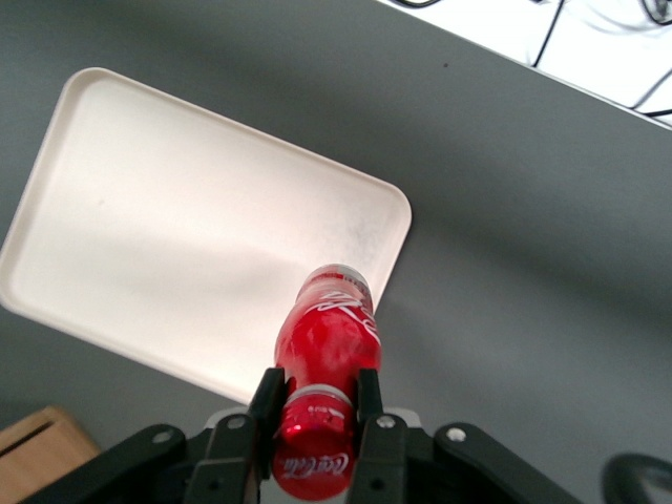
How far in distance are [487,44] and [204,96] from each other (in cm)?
30.4

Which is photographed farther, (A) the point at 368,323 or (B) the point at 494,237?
(B) the point at 494,237

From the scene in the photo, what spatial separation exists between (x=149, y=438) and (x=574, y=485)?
0.501 metres

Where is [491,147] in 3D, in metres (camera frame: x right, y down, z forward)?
(0.160, -0.112, 0.428)

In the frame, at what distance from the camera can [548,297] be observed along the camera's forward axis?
1.422ft

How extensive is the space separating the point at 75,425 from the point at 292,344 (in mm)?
400

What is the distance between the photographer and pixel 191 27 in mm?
420

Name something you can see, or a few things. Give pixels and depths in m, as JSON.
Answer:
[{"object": "red bottle", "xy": [328, 334], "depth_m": 0.165}, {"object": "cream-white tray", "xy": [180, 225], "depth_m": 0.425}]

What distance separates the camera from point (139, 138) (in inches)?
16.62

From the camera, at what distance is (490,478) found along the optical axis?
0.280ft

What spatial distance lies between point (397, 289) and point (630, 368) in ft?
0.887

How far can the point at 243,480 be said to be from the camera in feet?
0.280

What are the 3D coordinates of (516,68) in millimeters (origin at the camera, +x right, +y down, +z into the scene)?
(186, -195, 426)

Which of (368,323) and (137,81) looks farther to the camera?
(137,81)

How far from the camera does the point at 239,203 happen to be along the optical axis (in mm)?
426

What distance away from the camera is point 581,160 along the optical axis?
43.0cm

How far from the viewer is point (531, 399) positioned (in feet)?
1.431
